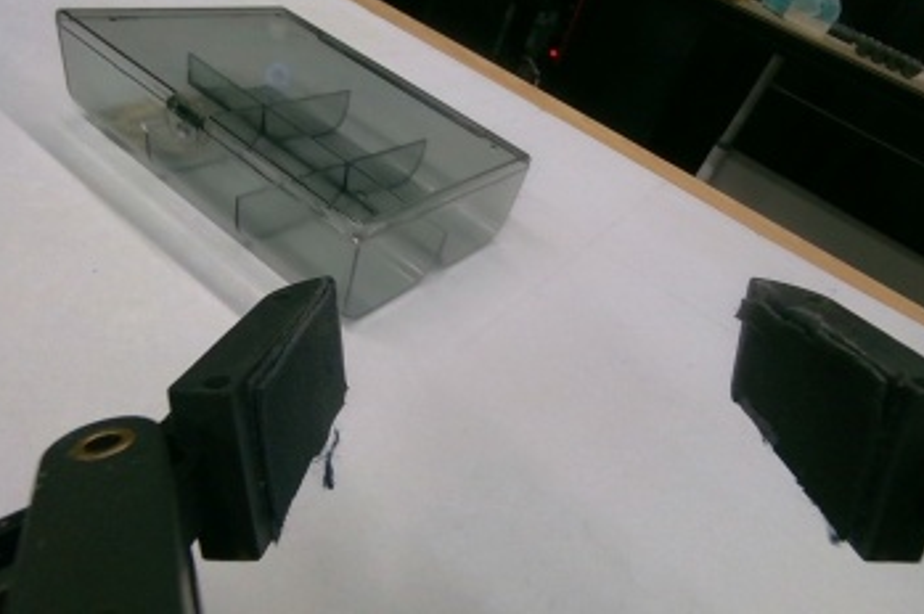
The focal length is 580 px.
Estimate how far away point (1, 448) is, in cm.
15.2
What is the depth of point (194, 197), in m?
0.24
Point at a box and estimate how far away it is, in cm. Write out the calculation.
Pixel: (356, 183)
Opposite edges: (63, 10), (467, 253)
Apparent size = √((467 - 63)² + (253 - 10)²) = 471 px
Actual size ≈ 20.3 cm
Depth = focal length × actual size / apparent size = 580 × 20.3 / 471 = 25.0 cm
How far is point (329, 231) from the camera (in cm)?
19.9
